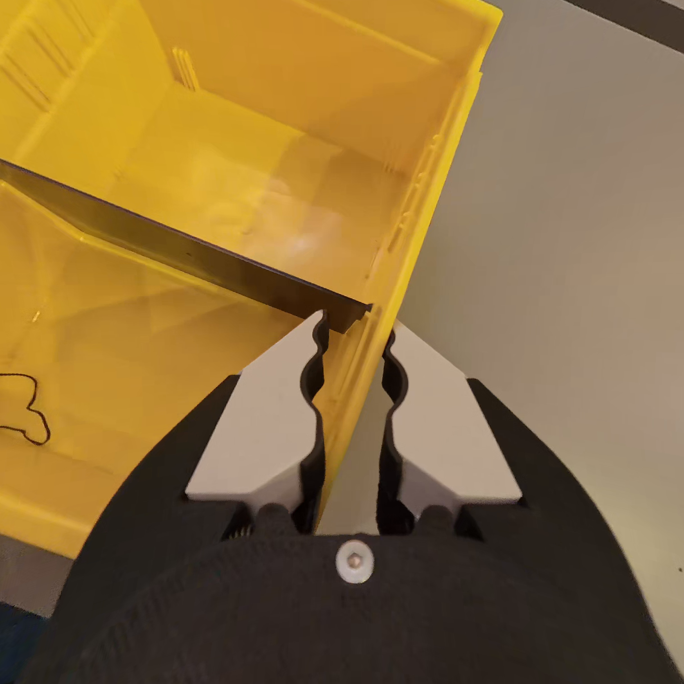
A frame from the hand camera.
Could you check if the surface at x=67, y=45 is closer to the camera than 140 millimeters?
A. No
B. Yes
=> A
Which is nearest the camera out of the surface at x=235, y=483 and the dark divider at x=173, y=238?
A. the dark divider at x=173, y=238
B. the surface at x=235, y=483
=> B
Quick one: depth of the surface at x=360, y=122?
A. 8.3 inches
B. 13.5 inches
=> A
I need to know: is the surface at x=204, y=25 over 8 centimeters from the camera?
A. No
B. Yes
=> B
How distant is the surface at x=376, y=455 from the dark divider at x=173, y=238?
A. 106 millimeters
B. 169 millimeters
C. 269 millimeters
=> B
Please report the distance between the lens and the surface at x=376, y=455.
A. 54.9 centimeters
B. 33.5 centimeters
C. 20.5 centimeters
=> C
